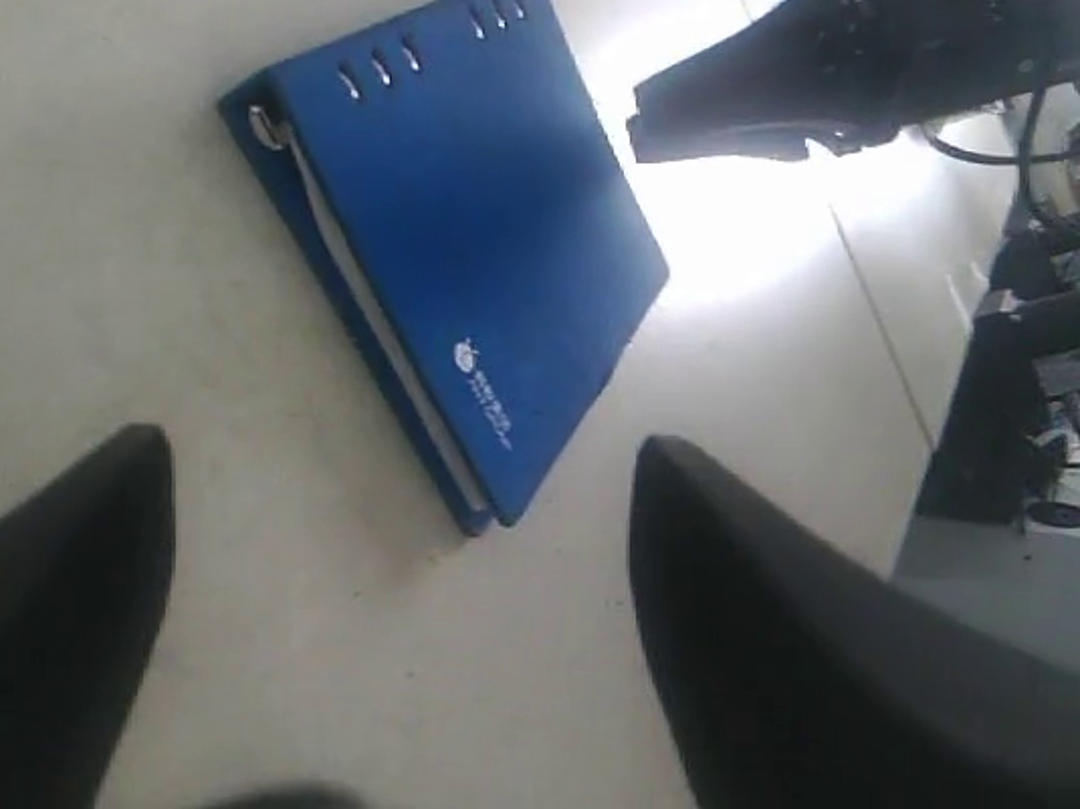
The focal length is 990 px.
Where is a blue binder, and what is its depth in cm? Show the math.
Location: (430, 154)
Opposite edges: (371, 27), (580, 419)
Size in the image = √((580 - 371)² + (419 - 27)²) = 444 px
Real size ≈ 14.3 cm
Distance = focal length · real size / size in the image = 990 · 14.3 / 444 = 31.9 cm
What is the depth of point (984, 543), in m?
1.160
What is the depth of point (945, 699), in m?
0.065
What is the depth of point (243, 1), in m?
0.306
